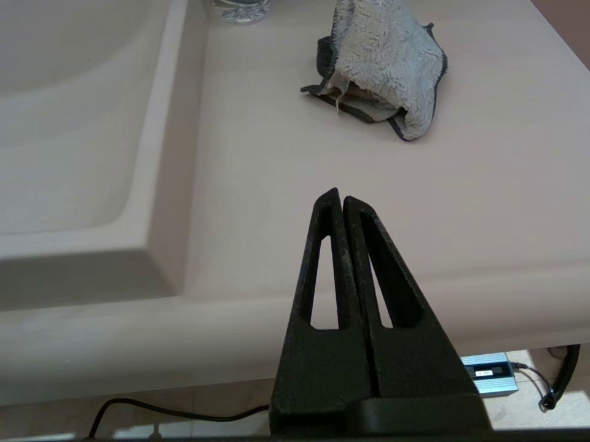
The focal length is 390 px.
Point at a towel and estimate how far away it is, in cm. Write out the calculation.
Location: (379, 61)
Endpoints: (328, 36), (437, 86)
Apparent span = sqrt((437 - 328)^2 + (86 - 36)^2) = 120 px
Real span ≈ 9.5 cm
Distance from the camera = focal length * real span / apparent span = 390 * 9.5 / 120 = 30.9 cm
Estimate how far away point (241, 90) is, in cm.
34.7
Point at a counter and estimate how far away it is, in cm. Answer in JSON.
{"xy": [536, 202], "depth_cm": 28.3}
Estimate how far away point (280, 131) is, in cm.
31.9
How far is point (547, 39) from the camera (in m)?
0.40
